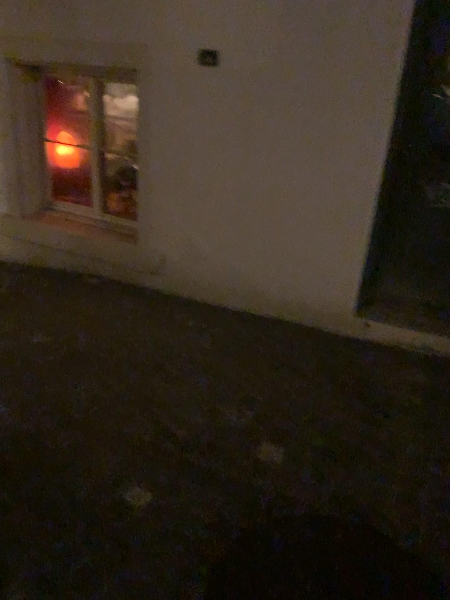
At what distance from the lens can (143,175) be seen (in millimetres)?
3020

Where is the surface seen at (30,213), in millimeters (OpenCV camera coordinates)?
(-1438, -595, 3678)

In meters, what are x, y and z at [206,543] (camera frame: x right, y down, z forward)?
(-0.05, 0.77, 1.52)

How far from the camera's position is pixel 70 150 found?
12.3ft

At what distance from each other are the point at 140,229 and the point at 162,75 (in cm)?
93

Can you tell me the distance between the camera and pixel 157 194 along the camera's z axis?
303 cm

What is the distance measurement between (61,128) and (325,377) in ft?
9.42

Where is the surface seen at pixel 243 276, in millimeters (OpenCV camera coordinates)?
(117, -100, 2949)

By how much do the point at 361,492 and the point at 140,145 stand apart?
87.3 inches

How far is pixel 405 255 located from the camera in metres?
2.74

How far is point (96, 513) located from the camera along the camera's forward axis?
1.59m

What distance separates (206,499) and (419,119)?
6.69ft

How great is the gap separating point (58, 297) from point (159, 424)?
1.39 metres

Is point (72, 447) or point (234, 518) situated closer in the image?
point (234, 518)

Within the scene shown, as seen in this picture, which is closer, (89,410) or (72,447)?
(72,447)

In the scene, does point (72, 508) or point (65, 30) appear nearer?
point (72, 508)

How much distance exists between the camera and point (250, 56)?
250cm

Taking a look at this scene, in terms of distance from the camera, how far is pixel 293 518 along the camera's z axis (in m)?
1.64

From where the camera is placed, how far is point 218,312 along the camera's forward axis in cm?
297

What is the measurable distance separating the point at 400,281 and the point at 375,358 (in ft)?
1.76

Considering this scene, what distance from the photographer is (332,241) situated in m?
2.64

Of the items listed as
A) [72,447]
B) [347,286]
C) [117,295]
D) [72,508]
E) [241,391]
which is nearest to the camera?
[72,508]

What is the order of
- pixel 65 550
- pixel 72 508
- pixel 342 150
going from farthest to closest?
pixel 342 150 → pixel 72 508 → pixel 65 550
